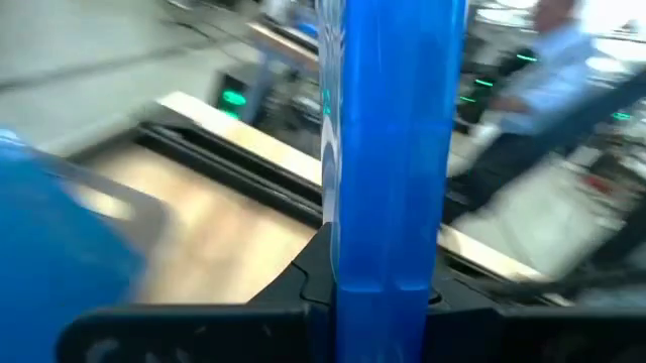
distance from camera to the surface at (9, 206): 16.3 centimeters.
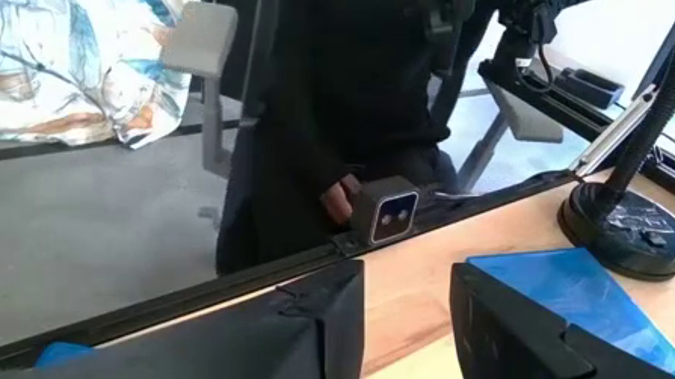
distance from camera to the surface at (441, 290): 40.2 centimeters.
